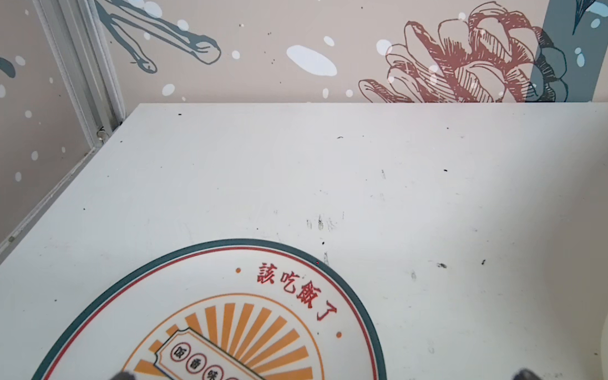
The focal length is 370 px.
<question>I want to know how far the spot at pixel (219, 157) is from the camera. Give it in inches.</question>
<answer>Around 15.2 inches.</answer>
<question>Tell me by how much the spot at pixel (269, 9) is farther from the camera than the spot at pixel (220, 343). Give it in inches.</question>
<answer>Roughly 8.1 inches farther from the camera.</answer>
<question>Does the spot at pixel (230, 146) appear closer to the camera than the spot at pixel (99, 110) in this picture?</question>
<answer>Yep.</answer>
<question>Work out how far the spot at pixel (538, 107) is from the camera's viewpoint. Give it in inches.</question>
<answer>Estimated at 17.8 inches.</answer>
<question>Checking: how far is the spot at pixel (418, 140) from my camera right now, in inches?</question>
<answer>That's 15.7 inches.</answer>
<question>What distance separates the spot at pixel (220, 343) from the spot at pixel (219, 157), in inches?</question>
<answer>7.8 inches or so.</answer>
